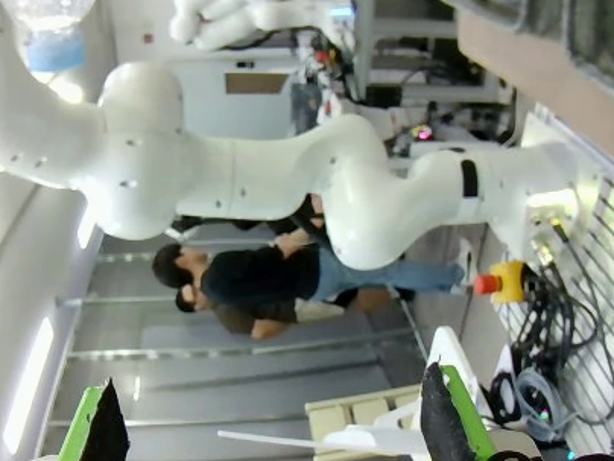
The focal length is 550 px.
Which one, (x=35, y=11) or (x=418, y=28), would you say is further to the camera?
(x=418, y=28)

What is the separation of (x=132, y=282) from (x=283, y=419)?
1645 mm

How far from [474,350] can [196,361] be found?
220.9 centimetres

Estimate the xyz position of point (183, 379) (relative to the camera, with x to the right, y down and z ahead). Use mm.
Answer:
(-945, 1153, 4107)

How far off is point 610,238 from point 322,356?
12.889 feet

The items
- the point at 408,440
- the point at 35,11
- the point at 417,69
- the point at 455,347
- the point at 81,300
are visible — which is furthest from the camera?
the point at 81,300

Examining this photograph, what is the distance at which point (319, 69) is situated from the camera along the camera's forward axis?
2561 mm

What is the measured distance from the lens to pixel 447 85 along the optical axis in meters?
2.396

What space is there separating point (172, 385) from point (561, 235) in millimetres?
3744

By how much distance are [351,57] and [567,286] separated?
157.2 centimetres

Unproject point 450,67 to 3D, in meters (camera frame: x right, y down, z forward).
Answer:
(0.684, -0.760, 2.483)

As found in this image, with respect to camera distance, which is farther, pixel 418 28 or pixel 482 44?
pixel 418 28

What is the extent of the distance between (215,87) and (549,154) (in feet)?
14.421

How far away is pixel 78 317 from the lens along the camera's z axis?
4.128m

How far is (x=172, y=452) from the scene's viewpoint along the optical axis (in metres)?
3.551

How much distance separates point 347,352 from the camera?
456.9 centimetres

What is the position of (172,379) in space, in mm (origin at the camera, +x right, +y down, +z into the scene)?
(-1024, 1151, 4085)

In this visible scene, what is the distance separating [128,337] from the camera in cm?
416.2

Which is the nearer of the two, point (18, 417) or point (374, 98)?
point (374, 98)

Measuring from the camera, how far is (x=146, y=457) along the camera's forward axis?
3504mm

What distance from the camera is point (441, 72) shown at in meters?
2.463

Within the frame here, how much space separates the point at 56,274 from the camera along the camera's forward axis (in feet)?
11.457

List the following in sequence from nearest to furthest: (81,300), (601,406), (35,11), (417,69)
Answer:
1. (35,11)
2. (601,406)
3. (417,69)
4. (81,300)
